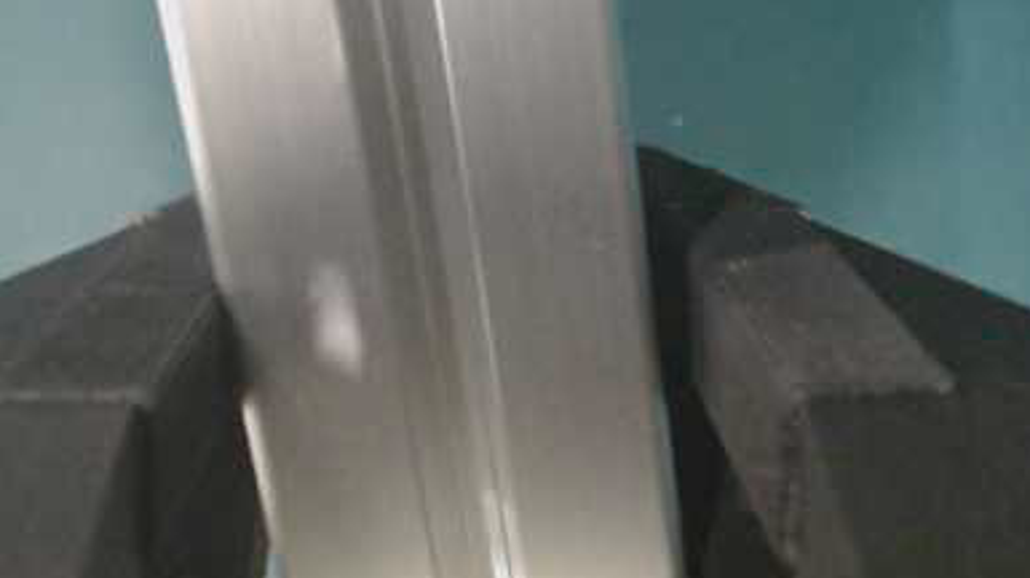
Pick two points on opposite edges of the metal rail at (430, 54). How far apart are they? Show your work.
True size ≈ 3.0 cm
Opposite edges: (178, 91), (612, 29)
Size in the image = sqrt((612 - 178)^2 + (91 - 29)^2) = 438 px
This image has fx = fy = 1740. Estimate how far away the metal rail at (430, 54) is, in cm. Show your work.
Distance = focal length * true size / size in the image = 1740 * 3.0 / 438 = 11.9 cm
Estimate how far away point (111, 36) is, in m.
0.28
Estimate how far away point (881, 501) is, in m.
0.09
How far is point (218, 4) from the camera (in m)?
0.12
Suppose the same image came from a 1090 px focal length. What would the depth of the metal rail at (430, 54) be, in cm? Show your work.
Distance = focal length * true size / size in the image = 1090 * 3.0 / 438 = 7.5 cm
